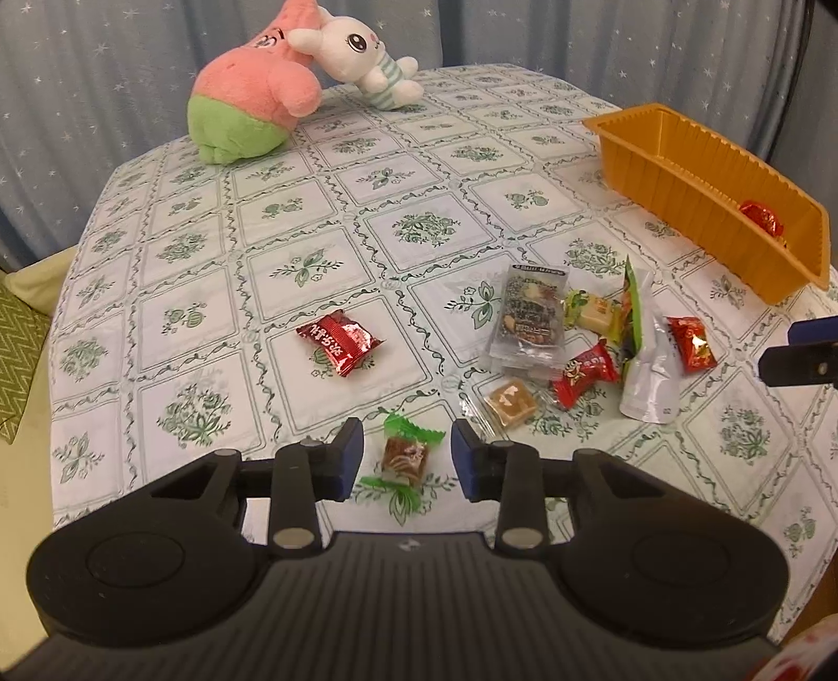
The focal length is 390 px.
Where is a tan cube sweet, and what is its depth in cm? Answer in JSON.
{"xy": [511, 402], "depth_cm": 19.5}
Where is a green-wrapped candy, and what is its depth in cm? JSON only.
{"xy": [404, 457], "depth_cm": 17.9}
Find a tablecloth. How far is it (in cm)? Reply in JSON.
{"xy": [325, 209], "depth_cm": 32.5}
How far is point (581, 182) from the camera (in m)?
0.343
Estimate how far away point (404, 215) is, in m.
0.315
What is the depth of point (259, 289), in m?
0.272
